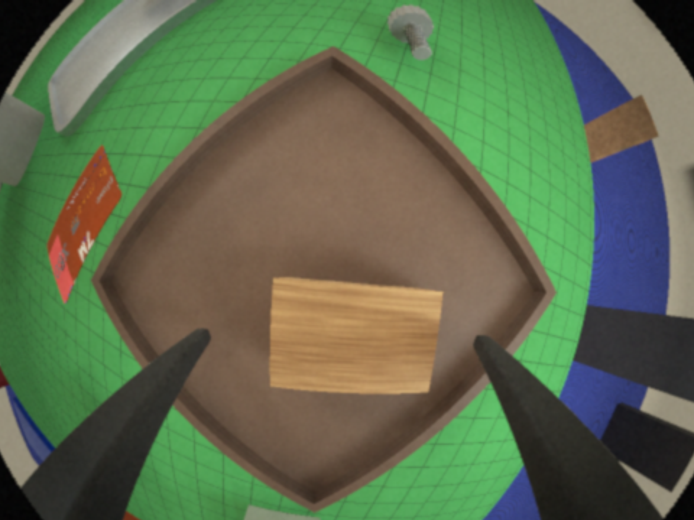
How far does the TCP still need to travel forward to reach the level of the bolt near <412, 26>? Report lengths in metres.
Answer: 0.062 m.
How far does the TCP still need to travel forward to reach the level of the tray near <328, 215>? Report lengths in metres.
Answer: 0.027 m.
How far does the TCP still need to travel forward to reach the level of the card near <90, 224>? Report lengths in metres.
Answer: 0.019 m.
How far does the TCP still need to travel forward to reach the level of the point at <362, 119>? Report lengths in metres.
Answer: 0.046 m.
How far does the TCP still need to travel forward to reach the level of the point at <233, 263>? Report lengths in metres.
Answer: 0.017 m.
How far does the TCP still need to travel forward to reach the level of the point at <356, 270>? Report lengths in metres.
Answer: 0.020 m.
